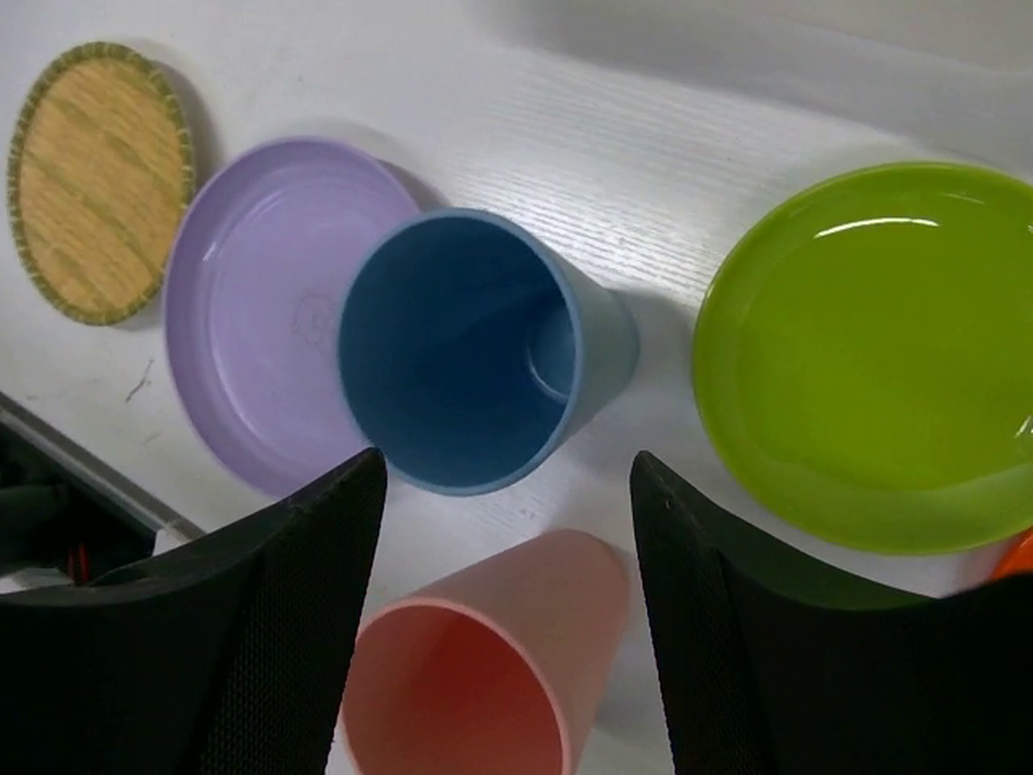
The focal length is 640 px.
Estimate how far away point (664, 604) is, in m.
0.110
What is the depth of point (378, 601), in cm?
36.7
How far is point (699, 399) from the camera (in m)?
0.274
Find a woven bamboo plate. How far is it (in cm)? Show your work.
Pixel: (102, 178)
Endpoints: (51, 304), (142, 57)
Size in pixels = √((142 - 51)² + (304 - 57)²) = 263 px
Real size ≈ 17.9 cm
Depth = focal length · real size / size in pixels = 640 · 17.9 / 263 = 43.6 cm
